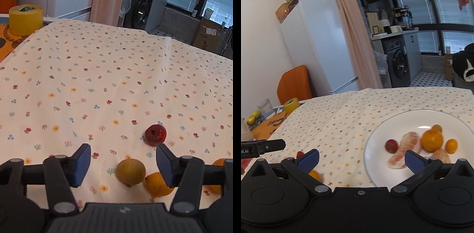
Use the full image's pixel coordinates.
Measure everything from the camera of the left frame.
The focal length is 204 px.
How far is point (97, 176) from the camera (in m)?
0.19
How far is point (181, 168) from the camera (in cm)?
10.2
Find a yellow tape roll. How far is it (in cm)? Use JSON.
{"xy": [25, 19], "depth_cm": 36.2}
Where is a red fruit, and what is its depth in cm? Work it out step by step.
Location: (155, 134)
Endpoints: (144, 140), (165, 129)
Span in pixels = sqrt((165 - 144)**2 + (140 - 129)**2) = 24 px
Actual span ~ 2.7 cm
Distance = focal length * actual span / span in pixels = 204 * 2.7 / 24 = 23.0 cm
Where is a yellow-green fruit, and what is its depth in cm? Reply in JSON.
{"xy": [130, 172], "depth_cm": 18.0}
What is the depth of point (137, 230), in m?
0.05
